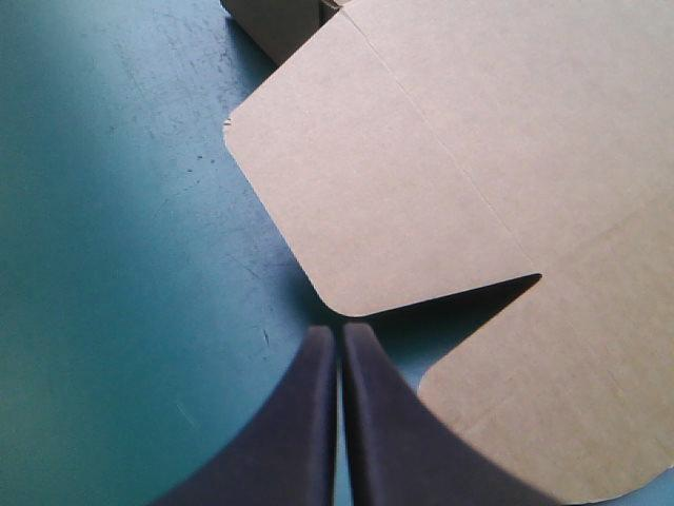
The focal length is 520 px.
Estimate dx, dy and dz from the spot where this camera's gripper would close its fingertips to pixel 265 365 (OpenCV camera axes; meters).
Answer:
(-0.038, 0.043, 0.162)

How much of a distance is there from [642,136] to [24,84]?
452 mm

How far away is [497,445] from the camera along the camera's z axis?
9.24 inches

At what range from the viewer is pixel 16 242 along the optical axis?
13.41 inches

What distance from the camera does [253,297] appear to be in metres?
0.31

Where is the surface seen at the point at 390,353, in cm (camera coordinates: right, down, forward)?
(3.1, 6.8, 28.1)

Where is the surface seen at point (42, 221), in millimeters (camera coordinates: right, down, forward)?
(-193, -3, 349)

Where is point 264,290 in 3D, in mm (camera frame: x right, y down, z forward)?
(-40, 38, 308)

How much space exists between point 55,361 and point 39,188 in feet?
0.45

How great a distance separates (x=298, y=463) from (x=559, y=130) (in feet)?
0.85

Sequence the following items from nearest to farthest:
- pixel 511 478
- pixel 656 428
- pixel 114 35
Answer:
pixel 511 478, pixel 656 428, pixel 114 35

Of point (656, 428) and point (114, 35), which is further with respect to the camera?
point (114, 35)

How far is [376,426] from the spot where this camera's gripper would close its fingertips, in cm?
4.4

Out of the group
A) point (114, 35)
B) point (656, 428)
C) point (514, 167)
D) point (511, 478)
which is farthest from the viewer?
point (114, 35)

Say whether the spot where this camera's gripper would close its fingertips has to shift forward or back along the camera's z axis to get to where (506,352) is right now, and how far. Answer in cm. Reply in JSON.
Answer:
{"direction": "forward", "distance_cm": 12.4}

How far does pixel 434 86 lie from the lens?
283 mm

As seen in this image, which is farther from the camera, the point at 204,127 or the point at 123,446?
the point at 204,127

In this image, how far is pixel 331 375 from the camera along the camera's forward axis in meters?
0.10

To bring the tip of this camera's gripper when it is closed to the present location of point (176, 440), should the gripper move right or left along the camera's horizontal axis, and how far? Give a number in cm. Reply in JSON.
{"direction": "left", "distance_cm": 8.0}

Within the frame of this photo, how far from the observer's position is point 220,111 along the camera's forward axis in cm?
40.1

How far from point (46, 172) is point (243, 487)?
14.77 inches

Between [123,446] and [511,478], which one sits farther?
[123,446]

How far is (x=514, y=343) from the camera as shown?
245 mm

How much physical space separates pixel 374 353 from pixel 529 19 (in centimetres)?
26.8

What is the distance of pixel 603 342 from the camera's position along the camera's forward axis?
244 millimetres

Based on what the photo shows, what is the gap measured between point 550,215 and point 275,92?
0.512 feet

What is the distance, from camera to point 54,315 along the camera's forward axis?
0.31 metres
